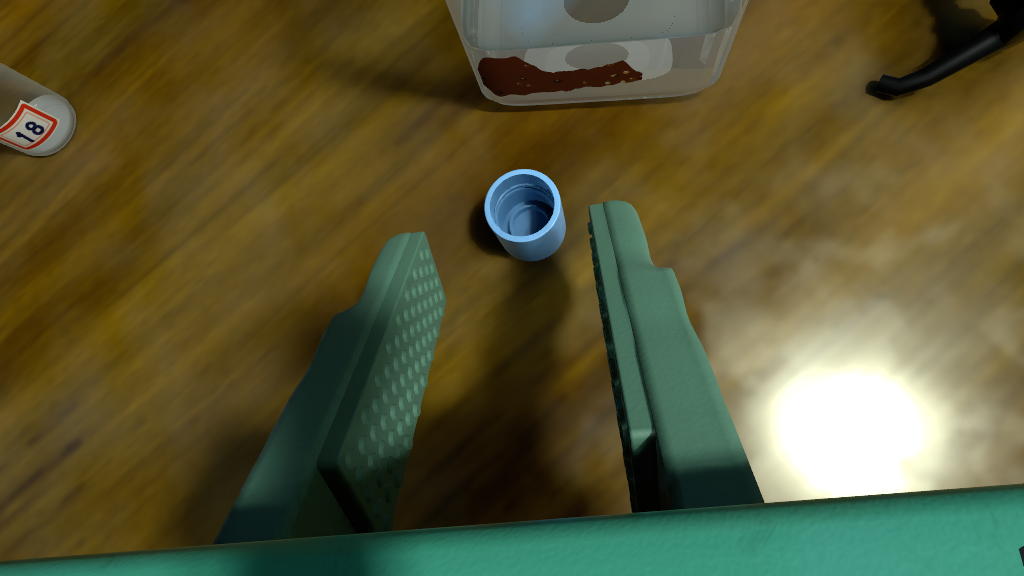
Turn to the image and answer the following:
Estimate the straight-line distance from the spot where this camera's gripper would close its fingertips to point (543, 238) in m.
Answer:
0.015

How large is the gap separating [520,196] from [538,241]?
1.00 inches

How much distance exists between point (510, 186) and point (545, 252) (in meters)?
0.024

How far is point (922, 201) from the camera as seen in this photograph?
16.3 centimetres

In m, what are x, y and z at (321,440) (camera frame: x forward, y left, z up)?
(0.078, 0.028, -0.022)

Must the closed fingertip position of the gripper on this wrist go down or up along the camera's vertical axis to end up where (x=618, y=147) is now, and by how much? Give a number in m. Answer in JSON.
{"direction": "up", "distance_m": 0.033}

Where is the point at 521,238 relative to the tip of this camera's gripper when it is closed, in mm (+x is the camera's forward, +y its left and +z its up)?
(10, -2, 0)

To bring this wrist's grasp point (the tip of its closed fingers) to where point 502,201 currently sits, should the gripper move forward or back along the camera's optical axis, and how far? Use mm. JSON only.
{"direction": "forward", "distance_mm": 24}

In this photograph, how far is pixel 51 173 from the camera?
0.219 m

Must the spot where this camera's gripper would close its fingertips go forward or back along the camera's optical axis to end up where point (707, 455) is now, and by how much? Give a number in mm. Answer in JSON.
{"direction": "back", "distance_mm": 82}

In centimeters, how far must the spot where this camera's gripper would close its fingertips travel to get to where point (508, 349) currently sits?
4.6

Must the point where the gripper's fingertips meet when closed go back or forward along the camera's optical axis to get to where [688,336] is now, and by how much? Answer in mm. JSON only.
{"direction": "back", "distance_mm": 64}

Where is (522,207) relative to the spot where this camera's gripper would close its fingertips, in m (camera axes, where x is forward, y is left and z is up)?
(0.032, -0.003, 0.012)

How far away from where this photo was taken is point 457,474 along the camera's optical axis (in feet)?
0.558

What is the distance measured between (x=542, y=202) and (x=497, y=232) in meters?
0.030

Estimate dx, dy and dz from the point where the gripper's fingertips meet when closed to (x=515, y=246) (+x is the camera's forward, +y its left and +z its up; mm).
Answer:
(16, 0, -2)

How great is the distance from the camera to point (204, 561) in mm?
51

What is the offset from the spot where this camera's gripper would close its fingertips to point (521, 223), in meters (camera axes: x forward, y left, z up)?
(0.035, -0.003, 0.007)

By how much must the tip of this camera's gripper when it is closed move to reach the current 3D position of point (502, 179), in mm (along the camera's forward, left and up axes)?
(15, 4, 18)

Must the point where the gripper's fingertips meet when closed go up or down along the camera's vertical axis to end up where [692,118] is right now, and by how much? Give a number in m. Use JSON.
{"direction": "up", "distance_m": 0.042}
